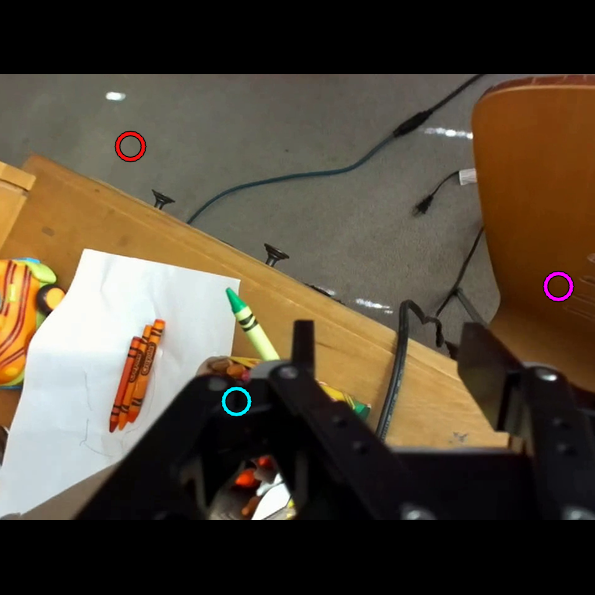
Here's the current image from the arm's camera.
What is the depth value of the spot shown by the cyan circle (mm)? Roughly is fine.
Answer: roughly 117 millimeters
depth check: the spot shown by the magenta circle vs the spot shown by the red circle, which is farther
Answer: the spot shown by the red circle
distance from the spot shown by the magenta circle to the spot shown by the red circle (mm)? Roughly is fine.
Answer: roughly 1459 millimeters
